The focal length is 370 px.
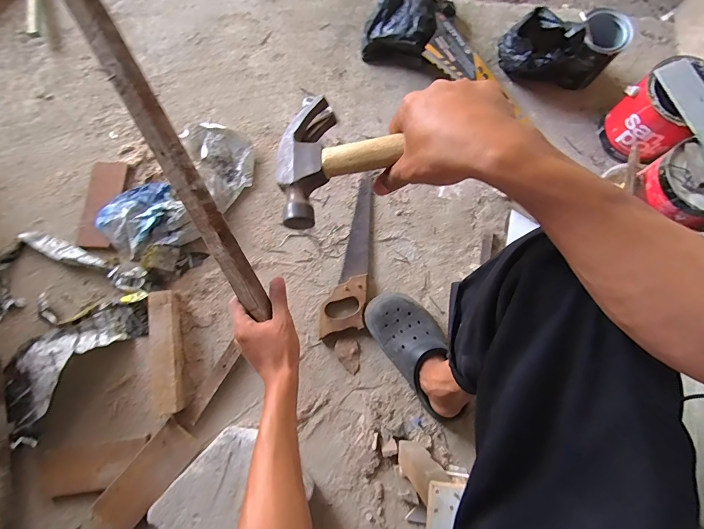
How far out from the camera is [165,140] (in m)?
0.411

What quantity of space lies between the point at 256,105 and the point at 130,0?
442 millimetres

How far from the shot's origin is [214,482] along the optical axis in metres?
0.652

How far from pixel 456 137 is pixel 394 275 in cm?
54.6

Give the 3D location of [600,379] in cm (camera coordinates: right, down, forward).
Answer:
(20.5, 9.5, 30.2)

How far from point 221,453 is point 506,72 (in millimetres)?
1008

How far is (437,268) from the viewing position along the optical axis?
0.792 m

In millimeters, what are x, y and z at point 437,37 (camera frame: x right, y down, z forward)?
(189, -504, 814)

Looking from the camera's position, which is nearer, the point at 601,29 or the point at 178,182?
the point at 178,182

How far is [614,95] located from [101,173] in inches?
47.79

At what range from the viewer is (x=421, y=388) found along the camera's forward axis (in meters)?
0.670

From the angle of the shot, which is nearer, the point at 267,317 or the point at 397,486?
the point at 267,317

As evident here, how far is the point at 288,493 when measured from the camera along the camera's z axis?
36.1cm

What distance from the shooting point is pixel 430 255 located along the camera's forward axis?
0.799m

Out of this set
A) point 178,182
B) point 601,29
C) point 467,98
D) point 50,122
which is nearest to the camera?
point 467,98

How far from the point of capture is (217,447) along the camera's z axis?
0.669m

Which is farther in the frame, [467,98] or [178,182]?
[178,182]

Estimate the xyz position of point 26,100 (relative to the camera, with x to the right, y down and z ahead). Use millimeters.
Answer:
(-801, -403, 902)

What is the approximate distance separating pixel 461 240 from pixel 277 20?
2.310 ft

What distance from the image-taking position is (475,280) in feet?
1.721

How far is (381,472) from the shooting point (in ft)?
2.335

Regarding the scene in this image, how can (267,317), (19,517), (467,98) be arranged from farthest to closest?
(19,517) > (267,317) > (467,98)

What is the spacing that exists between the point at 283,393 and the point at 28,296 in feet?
2.413
